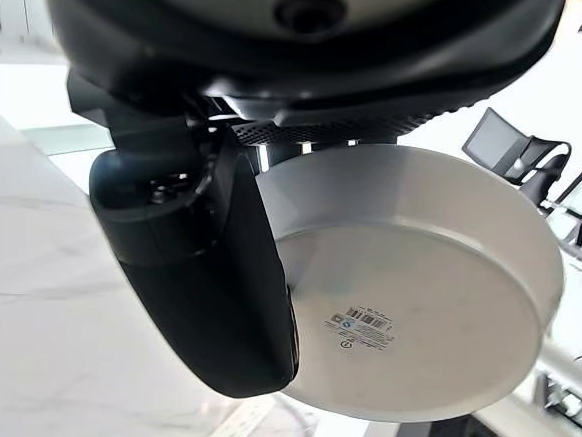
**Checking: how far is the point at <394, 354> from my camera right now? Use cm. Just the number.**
13.1

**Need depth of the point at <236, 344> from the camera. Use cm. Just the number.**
7.3

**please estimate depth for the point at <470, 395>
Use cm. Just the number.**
13.5

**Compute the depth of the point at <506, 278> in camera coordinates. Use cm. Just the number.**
10.0

